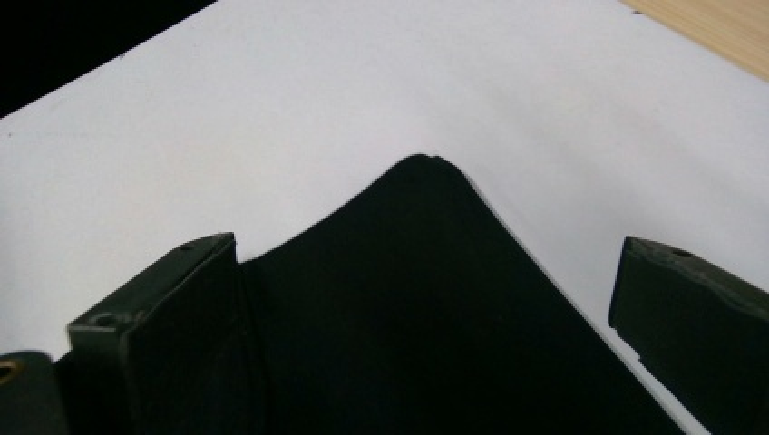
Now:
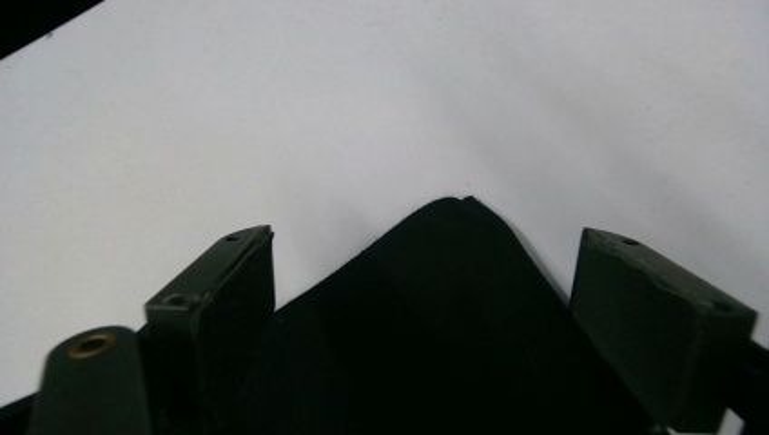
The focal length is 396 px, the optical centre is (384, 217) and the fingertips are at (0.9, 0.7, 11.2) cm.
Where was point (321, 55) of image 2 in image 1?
[331, 67]
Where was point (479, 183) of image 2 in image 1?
[444, 150]
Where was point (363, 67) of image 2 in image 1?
[362, 75]
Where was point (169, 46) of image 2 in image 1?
[216, 62]
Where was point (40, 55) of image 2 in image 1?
[116, 70]
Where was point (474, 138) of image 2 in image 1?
[441, 119]
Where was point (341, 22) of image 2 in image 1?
[347, 44]
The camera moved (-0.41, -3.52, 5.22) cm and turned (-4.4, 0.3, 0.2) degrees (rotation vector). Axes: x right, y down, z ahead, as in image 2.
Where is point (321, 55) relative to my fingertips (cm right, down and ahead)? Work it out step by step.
Match in image 1: (331, 67)
Lens distortion: small
Without the rotation = (331, 67) rotated by (4.4, -0.3, -0.2) degrees = (327, 31)
Shift in y = 31 − 55 = -24 px
Pixels from centre = 31 − 217 = -186 px
Depth = (focal length × move down − pixels from centre × move ahead) / shift = (396 × (-3.52) − (-186) × 5.22) / (-24) = (-1393.92 − (-970.92)) / (-24) = -423 / (-24) = 17.6 cm
Right of the camera = (x − centre x) × depth / focal length = (321 − 384) × 17.6 / 396 = -2.8 cm
Down from the camera = (y − centre y) × depth / focal length = (55 − 217) × 17.6 / 396 = -7.2 cm
Offset = (right, down, depth) − fingertips = (-2.8, -7.2, 17.6) − (0.9, 0.7, 11.2) = (-3.7, -7.9, 6.4) cm
Between the fingers? no
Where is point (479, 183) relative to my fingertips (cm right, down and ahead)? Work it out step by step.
Match in image 1: (444, 150)
Lens distortion: small
Without the rotation = (444, 150) rotated by (4.4, -0.3, -0.2) degrees = (443, 118)
Shift in y = 118 − 183 = -65 px
Pixels from centre = 118 − 217 = -99 px
Depth = (focal length × move down − pixels from centre × move ahead) / shift = (396 × (-3.52) − (-99) × 5.22) / (-65) = (-1393.92 − (-516.78)) / (-65) = -877.14 / (-65) = 13.5 cm
Right of the camera = (x − centre x) × depth / focal length = (479 − 384) × 13.5 / 396 = 3.2 cm
Down from the camera = (y − centre y) × depth / focal length = (183 − 217) × 13.5 / 396 = -1.2 cm
Offset = (right, down, depth) − fingertips = (3.2, -1.2, 13.5) − (0.9, 0.7, 11.2) = (2.3, -1.9, 2.3) cm
Between the fingers? no
